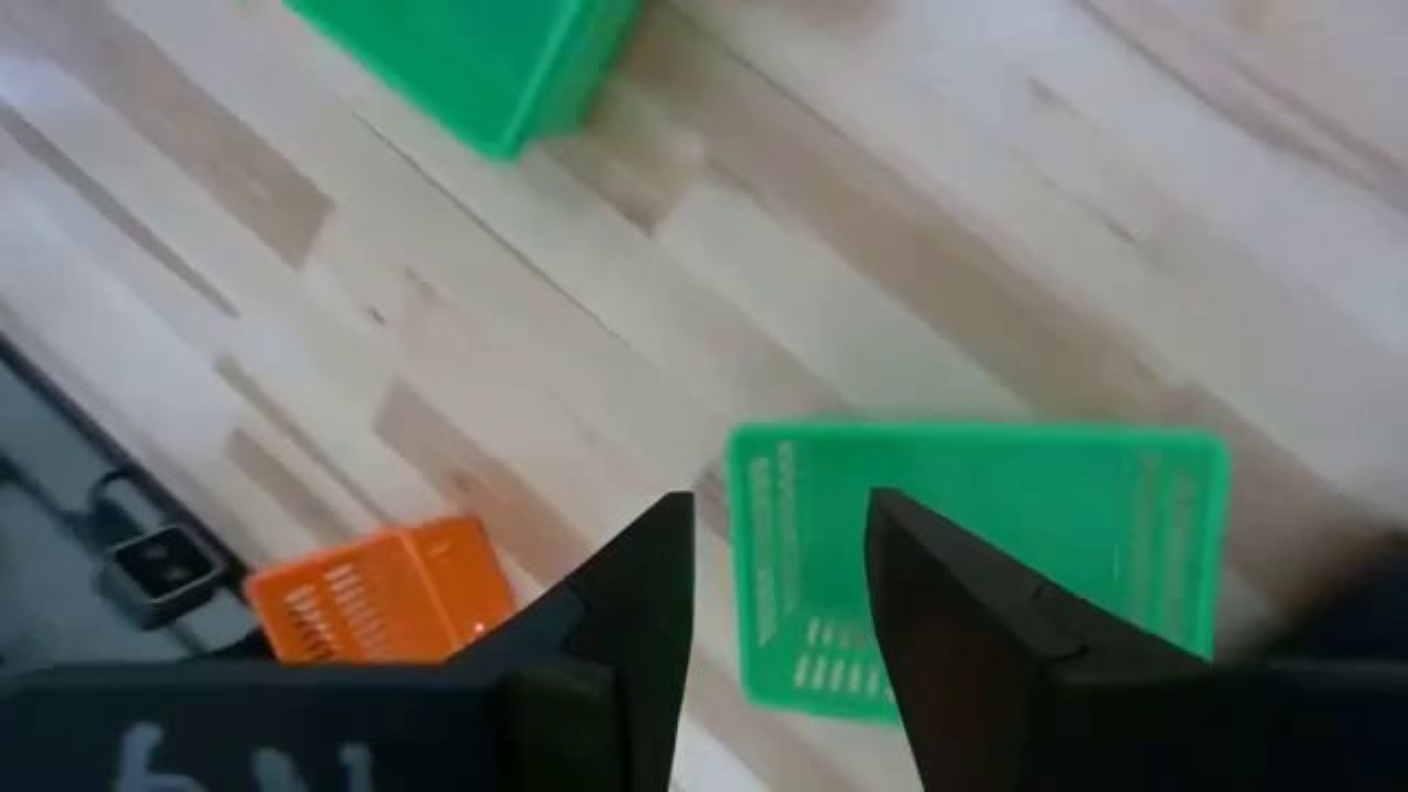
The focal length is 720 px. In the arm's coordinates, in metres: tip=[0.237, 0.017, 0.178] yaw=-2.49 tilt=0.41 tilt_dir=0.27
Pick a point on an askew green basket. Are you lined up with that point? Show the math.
Askew green basket: at (1079, 518)
Spot straight below the gripper: (914, 350)
Offset right in the picture ≈ 0.066 m
Offset up in the picture ≈ -0.063 m
Picture right, in the arm's axes = (cos(yaw), sin(yaw)) = (cos(-2.49), sin(-2.49)) = (-0.795, -0.606)
Picture up, in the arm's axes = (-sin(yaw), cos(yaw)) = (0.606, -0.795)
Move = offset right × picture right + offset up × picture up = 0.066 × (-0.795, -0.606) + (-0.063) × (0.606, -0.795) = (-0.091, 0.010) m
New position = tip + move = (0.237, 0.017) + (-0.091, 0.010) = (0.146, 0.027) m
Length of the move = √((-0.091)² + 0.010²) = 0.092 m
Lined up (within 0.02 m)? 0.092 ≥ 0.02, so no
